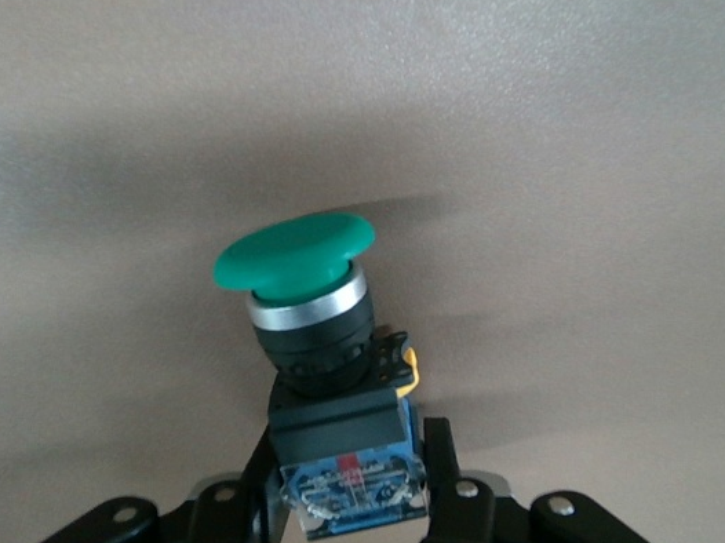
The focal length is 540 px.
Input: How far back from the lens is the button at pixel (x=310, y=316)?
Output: Roughly 12.5 cm
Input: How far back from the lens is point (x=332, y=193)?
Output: Roughly 14.8 cm
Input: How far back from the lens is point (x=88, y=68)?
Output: Roughly 13.8 cm
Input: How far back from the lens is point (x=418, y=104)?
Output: Roughly 14.0 cm
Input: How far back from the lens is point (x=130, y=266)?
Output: Roughly 15.5 cm
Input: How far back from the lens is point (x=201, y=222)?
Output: Roughly 15.1 cm
